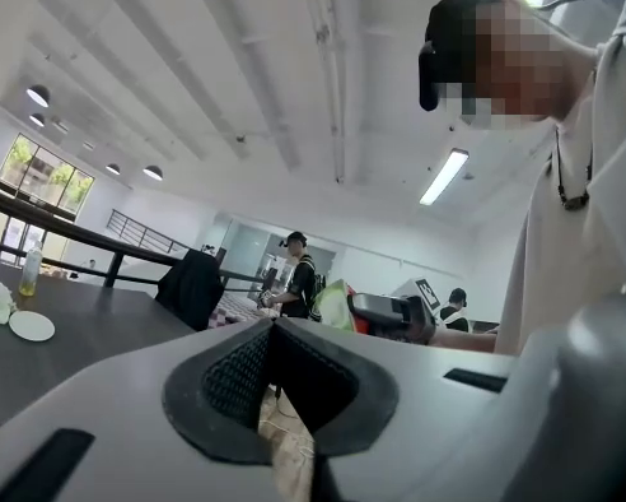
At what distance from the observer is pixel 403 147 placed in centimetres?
256.9

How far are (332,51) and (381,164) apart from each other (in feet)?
6.84

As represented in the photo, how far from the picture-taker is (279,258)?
5.66 m

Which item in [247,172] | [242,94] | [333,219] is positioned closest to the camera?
[242,94]

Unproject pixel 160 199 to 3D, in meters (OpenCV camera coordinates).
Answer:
(-5.011, -1.621, 4.963)

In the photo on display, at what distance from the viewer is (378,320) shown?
0.756ft

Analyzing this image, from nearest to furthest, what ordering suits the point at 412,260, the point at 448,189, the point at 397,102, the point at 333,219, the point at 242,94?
1. the point at 397,102
2. the point at 242,94
3. the point at 448,189
4. the point at 412,260
5. the point at 333,219

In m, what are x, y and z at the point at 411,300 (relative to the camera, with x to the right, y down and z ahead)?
(0.139, 0.070, 0.266)

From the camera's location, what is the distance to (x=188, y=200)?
477.3 centimetres

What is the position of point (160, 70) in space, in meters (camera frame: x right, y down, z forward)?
(-2.556, -3.171, 1.796)

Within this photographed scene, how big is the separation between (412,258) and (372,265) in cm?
76.5

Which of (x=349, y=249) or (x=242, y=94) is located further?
(x=349, y=249)

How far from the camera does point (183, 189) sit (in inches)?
189.82

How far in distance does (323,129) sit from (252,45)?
5.563 ft

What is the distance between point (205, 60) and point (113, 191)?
21.372 ft

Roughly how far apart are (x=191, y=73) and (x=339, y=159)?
3.04 metres

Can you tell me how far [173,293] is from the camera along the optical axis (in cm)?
111.5

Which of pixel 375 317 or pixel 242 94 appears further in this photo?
pixel 242 94

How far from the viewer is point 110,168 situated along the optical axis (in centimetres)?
360.6

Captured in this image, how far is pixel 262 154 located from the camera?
4104mm

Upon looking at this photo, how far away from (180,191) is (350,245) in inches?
204.66

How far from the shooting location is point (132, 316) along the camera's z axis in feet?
2.26

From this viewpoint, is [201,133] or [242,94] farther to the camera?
[201,133]
